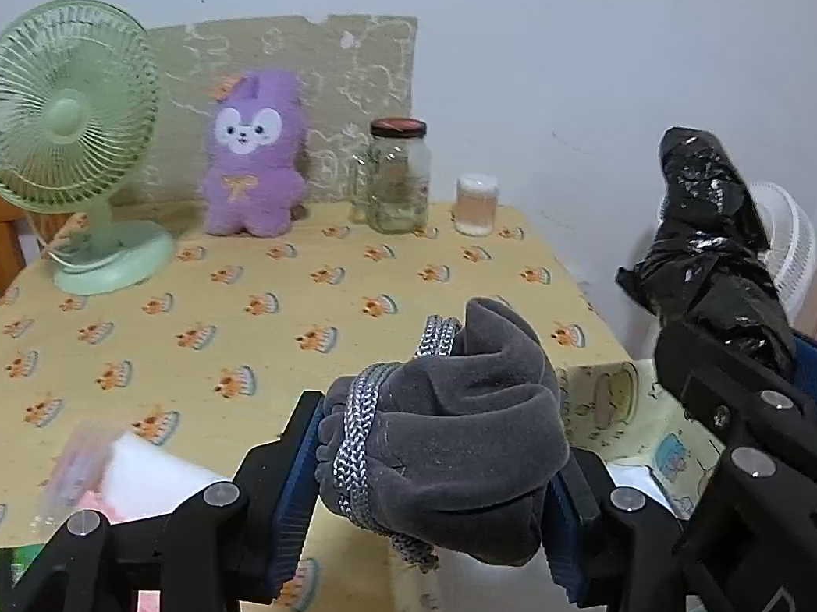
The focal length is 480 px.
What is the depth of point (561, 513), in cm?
7.6
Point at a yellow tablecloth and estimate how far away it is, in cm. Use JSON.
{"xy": [258, 327], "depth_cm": 43.1}
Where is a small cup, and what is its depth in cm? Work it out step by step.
Pixel: (477, 203)
Edges: (471, 235), (479, 174)
Size in pixels = √((479 - 471)² + (235 - 174)²) = 62 px
Actual size ≈ 8.2 cm
Distance = focal length · actual size / size in pixels = 480 · 8.2 / 62 = 63.5 cm
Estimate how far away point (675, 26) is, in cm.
64.0
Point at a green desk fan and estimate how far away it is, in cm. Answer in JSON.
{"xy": [63, 125], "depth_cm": 33.3}
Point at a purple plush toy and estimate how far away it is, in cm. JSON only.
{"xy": [254, 156], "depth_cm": 56.0}
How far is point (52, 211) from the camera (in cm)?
38.4
